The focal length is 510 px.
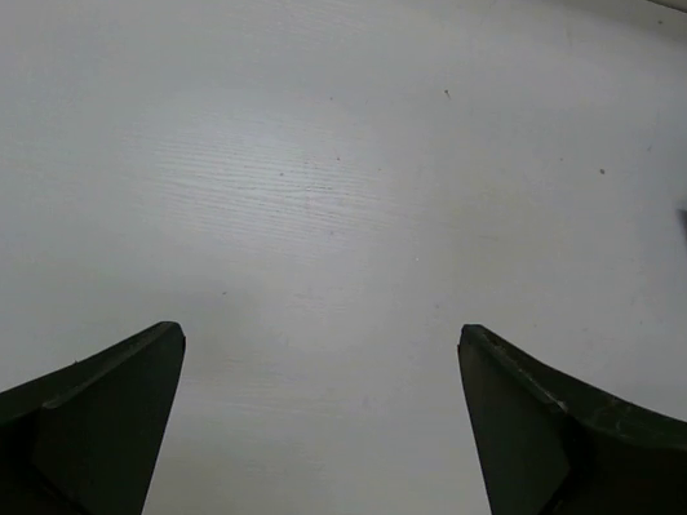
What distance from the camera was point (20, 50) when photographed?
1.420ft

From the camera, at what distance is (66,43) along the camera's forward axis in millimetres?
443

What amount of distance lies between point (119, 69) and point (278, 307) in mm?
257

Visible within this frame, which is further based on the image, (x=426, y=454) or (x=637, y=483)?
(x=426, y=454)

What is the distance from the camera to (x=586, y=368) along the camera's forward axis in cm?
56.0

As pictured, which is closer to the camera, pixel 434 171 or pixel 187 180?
pixel 187 180

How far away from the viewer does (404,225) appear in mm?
514

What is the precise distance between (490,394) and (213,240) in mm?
380

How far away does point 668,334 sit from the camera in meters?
0.591

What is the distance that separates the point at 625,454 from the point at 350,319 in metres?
0.433

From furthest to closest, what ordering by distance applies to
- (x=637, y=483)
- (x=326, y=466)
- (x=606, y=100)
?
(x=606, y=100), (x=326, y=466), (x=637, y=483)

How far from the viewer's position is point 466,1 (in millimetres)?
546

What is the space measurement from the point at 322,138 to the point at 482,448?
410 mm

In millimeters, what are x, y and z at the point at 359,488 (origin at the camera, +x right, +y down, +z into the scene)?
(16, 226, 486)

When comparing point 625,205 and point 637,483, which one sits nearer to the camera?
point 637,483

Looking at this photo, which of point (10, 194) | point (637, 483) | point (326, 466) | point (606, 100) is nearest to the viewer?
point (637, 483)

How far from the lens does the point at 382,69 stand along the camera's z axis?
20.36 inches

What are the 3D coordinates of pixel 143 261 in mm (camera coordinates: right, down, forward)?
(-177, 4, 448)

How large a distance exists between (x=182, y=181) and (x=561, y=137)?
1.335ft

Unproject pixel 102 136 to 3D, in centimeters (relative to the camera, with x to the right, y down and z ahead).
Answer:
(-21.2, -10.7, 44.5)

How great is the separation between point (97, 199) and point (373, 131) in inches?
10.48

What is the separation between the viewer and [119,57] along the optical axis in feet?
1.487

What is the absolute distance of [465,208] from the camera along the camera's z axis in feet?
1.747
